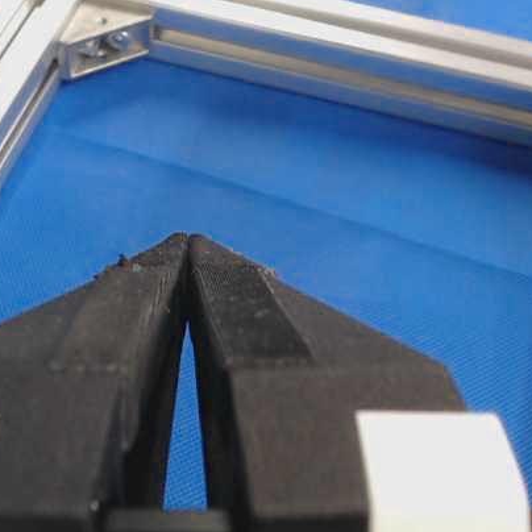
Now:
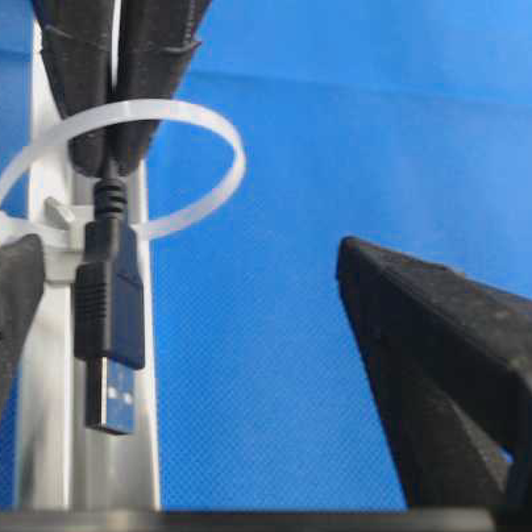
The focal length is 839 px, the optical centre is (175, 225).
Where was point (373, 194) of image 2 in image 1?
out of view
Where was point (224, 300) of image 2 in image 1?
out of view
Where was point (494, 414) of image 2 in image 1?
on the gripper
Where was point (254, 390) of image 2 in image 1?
out of view
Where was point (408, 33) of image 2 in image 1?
out of view
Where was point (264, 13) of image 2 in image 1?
out of view
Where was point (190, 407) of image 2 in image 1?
out of view
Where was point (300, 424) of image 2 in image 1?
out of view
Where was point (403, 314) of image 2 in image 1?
on the gripper
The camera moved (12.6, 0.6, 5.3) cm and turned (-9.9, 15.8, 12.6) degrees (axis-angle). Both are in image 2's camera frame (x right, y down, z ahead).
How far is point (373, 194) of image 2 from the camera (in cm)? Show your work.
Same point in image 1: out of view, so can't triangulate
Estimated depth ≈ 25.6 cm
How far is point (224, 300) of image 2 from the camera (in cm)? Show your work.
Same point in image 1: out of view, so can't triangulate
Estimated depth ≈ 22.8 cm
